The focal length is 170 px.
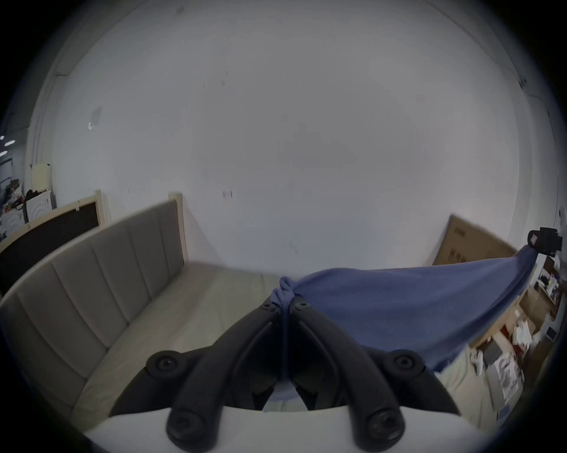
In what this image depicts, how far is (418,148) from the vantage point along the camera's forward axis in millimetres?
587

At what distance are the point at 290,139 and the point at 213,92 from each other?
45.4cm

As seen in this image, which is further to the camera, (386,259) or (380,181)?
(386,259)

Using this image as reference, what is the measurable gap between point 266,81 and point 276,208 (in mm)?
600

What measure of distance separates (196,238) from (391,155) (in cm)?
106.1

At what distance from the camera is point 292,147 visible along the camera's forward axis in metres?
0.657

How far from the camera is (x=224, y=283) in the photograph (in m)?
0.733

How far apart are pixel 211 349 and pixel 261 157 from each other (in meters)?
0.721

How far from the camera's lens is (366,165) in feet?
2.139

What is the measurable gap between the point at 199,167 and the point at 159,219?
1.004ft

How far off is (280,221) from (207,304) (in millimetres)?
485

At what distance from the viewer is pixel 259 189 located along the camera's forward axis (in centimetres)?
72.6

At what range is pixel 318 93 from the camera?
1.854 feet

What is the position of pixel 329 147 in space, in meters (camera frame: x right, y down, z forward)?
(0.193, -0.336, 0.644)

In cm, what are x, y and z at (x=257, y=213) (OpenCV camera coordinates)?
(-12.1, -6.5, 76.2)

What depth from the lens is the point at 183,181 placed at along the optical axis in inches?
28.98

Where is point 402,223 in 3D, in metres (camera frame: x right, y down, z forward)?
(0.602, -0.017, 0.720)

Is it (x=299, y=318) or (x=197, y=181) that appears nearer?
(x=299, y=318)

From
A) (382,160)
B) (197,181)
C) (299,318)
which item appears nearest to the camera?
(299,318)

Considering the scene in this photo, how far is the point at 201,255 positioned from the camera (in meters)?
0.865

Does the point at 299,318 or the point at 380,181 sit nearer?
the point at 299,318

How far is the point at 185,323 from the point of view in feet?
1.556

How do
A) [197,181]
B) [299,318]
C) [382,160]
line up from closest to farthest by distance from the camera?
[299,318], [382,160], [197,181]
